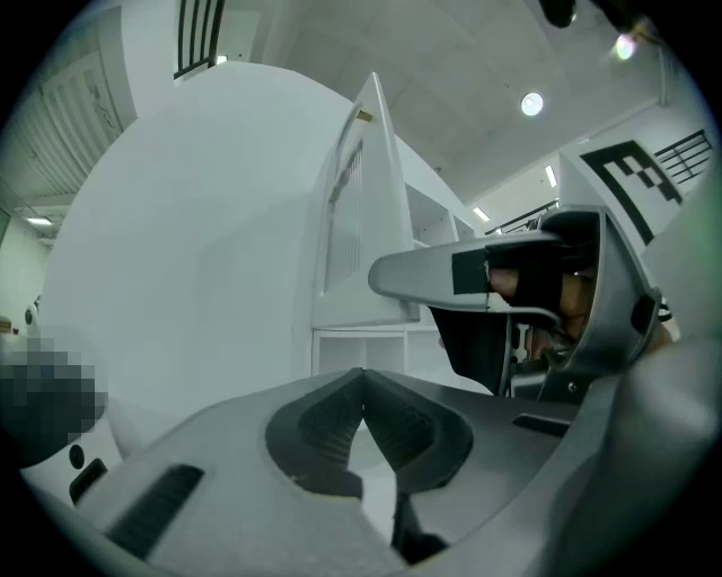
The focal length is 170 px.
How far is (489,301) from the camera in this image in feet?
0.20

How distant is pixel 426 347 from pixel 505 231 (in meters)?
5.03

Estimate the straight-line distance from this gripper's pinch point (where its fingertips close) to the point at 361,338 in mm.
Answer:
573

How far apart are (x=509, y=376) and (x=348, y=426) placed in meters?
0.11

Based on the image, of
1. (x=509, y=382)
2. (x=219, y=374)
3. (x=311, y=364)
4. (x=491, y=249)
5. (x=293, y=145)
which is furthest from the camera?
(x=293, y=145)

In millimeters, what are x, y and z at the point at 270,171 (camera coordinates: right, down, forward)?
(-411, -519, 631)

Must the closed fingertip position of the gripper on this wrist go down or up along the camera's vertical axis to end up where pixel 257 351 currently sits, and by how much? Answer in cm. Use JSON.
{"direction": "down", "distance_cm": 15.7}

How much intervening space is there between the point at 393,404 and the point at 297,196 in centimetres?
80.1

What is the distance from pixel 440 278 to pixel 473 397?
0.189 ft

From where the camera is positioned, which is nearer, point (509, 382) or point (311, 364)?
point (509, 382)

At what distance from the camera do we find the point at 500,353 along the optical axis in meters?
0.09

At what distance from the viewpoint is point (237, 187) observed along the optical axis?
1.812 feet

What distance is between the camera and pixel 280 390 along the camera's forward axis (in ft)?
0.23

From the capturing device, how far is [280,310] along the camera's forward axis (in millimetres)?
549

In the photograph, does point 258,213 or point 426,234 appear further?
point 426,234

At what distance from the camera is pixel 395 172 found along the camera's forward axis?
14.9 cm

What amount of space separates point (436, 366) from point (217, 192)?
1.33 m

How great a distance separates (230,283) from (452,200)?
1953 millimetres

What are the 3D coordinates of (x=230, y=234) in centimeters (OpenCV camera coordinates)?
(-47.1, -18.6, 51.5)

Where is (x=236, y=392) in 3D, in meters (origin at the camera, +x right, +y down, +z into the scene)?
(-0.393, 0.337, 0.414)

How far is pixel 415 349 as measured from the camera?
799 millimetres

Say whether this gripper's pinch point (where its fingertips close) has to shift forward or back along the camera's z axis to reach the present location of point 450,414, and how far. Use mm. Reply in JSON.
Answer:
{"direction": "back", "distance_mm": 58}

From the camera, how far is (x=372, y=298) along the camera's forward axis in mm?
145

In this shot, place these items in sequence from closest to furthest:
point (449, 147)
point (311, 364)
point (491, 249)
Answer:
point (491, 249)
point (311, 364)
point (449, 147)

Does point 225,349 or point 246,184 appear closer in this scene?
point 225,349

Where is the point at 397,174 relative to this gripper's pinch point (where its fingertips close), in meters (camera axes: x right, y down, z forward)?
(0.028, -0.165, 0.039)

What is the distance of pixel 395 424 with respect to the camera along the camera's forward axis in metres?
0.07
